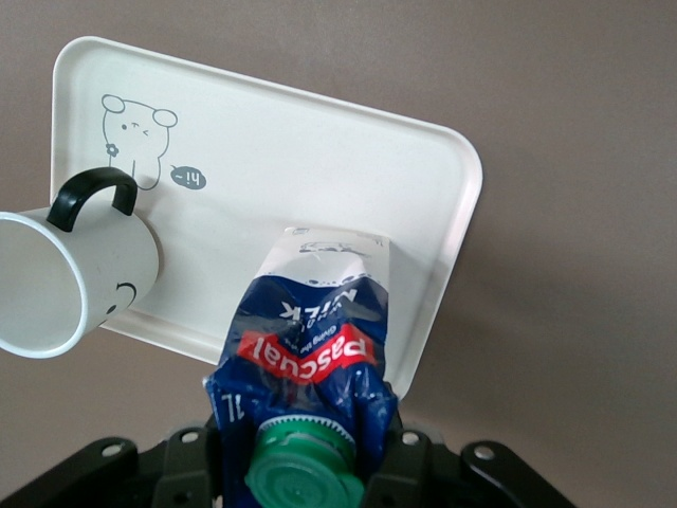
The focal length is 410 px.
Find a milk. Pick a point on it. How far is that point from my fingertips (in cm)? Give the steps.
Where the fingertips would meet: at (314, 404), depth ~ 16.4 cm
Milk: at (307, 349), depth ~ 14.0 cm
Forward = object depth - fingertip depth = 14.0 - 16.4 = -2.4 cm
Right of the fingertips ~ -0.1 cm
Down from the fingertips ~ -2.8 cm
Distance = sqrt(forward**2 + right**2 + down**2) = sqrt((-2.4)**2 + (-0.1)**2 + (-2.8)**2) = 3.7 cm
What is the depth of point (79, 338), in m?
0.252
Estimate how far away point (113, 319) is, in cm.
34.4
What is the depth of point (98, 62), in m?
0.290
